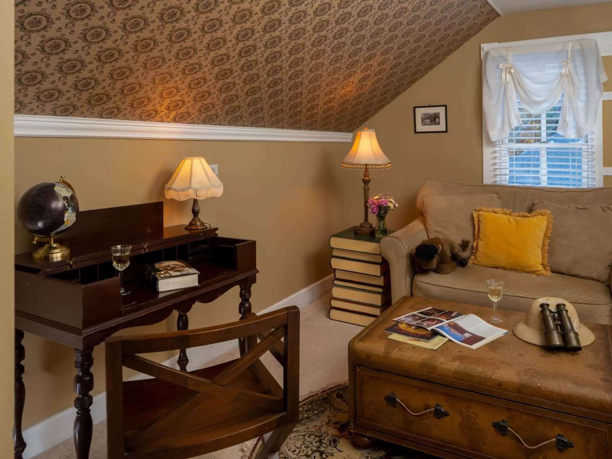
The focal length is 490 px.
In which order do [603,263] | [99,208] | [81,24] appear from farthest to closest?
1. [603,263]
2. [99,208]
3. [81,24]

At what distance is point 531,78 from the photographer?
358 centimetres

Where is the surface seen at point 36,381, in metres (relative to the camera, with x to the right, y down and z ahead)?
(-1.10, 0.62, 2.00)

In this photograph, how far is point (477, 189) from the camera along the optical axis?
3506mm

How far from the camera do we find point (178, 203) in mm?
2609

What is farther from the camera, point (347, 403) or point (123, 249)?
point (347, 403)

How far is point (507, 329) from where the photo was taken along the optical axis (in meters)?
2.11

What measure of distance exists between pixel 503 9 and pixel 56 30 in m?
3.16

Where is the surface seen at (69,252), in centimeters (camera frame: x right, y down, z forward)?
(-88, 9, 181)

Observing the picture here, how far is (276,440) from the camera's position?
1.44 m

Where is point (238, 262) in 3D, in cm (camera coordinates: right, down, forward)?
(-31, 15, 225)

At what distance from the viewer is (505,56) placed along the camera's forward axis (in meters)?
3.66

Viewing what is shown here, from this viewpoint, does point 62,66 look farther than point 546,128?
No

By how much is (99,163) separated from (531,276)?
242cm

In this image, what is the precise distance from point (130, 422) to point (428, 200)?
2.54m

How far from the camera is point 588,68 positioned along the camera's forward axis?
339 centimetres

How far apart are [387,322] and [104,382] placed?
1354mm

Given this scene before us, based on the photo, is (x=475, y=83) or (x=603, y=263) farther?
(x=475, y=83)

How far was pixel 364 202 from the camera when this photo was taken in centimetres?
362

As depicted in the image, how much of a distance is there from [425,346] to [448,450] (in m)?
0.38

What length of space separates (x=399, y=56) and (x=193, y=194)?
1926mm

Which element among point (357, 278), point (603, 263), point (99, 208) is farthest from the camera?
point (357, 278)

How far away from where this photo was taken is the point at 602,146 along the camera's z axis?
3.48 metres
